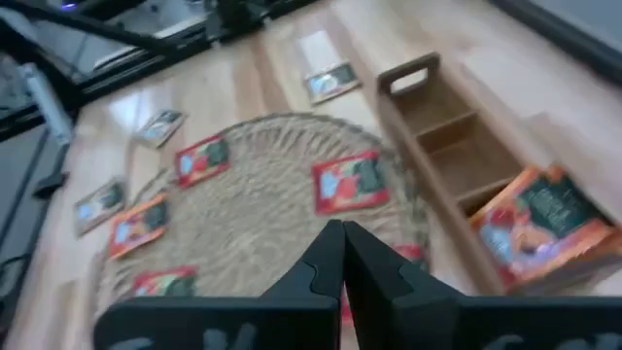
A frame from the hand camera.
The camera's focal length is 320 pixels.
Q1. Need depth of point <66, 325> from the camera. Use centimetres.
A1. Depth: 34.1 cm.

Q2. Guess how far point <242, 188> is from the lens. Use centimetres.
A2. About 37.9 cm from the camera.

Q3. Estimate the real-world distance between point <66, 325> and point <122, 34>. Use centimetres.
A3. About 47.4 cm, straight-line.

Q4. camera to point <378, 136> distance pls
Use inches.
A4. Close to 14.5 in.

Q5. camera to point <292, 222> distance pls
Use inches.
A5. It's about 13.0 in away.

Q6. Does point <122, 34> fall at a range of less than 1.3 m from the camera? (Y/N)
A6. Y

